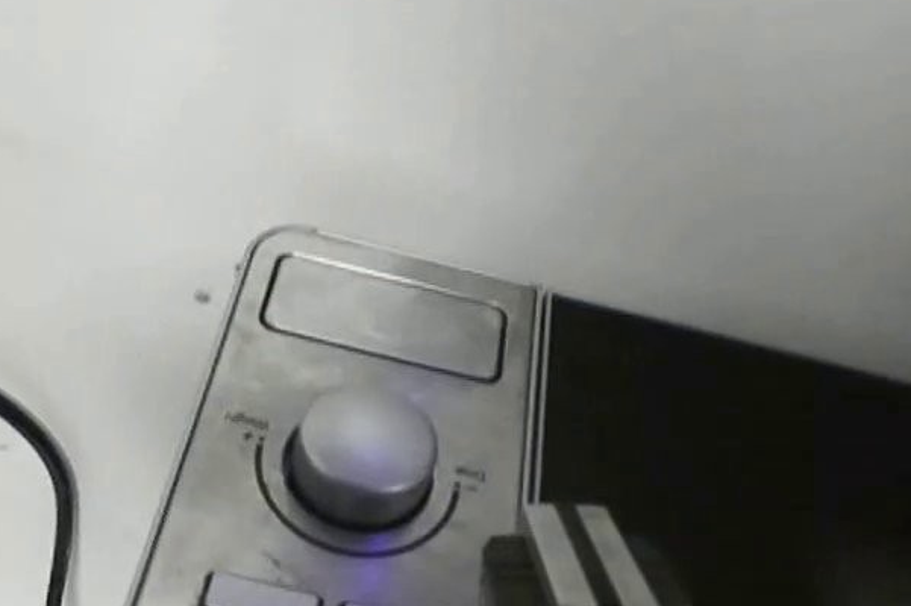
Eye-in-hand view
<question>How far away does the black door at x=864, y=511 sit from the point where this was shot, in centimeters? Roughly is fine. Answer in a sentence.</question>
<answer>The depth of the black door at x=864, y=511 is 25 centimeters.</answer>
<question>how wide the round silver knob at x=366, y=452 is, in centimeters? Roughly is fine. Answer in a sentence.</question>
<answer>The estimated width of the round silver knob at x=366, y=452 is 3 centimeters.</answer>
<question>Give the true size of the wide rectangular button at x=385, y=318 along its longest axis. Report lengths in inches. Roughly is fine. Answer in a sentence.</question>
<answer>From one end to the other, the wide rectangular button at x=385, y=318 is roughly 2 inches.</answer>
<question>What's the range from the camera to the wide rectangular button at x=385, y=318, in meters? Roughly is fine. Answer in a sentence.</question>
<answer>From the lens, the wide rectangular button at x=385, y=318 is about 0.26 meters away.</answer>
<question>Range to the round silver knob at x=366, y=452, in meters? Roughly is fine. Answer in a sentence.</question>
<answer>The distance from the camera to the round silver knob at x=366, y=452 is 0.22 meters.</answer>
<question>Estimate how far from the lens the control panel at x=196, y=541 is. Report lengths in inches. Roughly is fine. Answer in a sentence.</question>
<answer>The distance between the lens and the control panel at x=196, y=541 is 8 inches.</answer>
